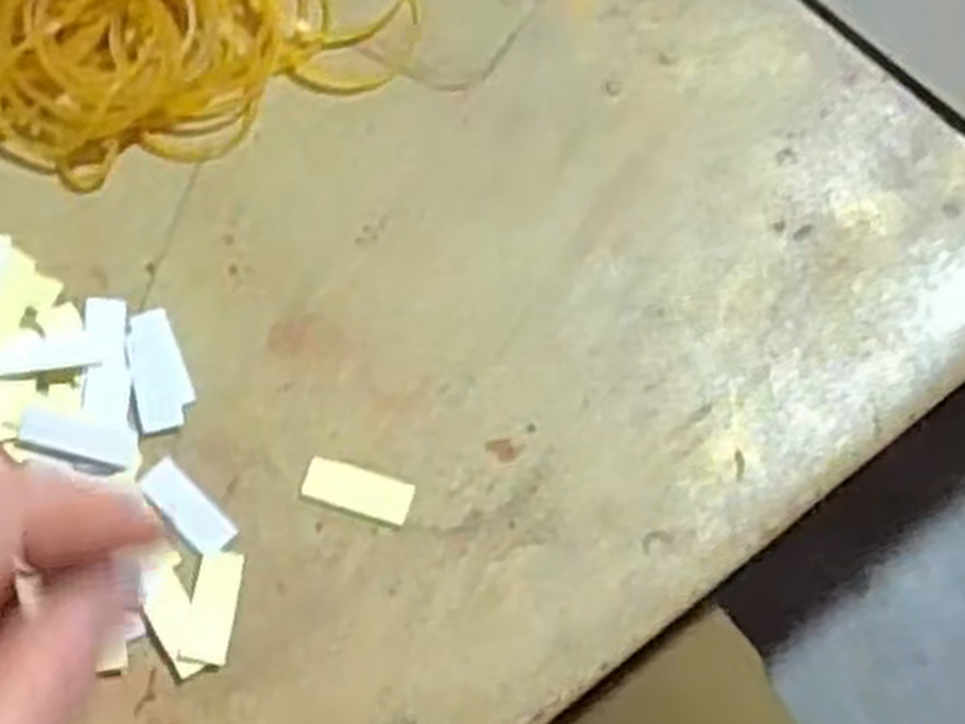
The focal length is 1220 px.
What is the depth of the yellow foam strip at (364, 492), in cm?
31.4
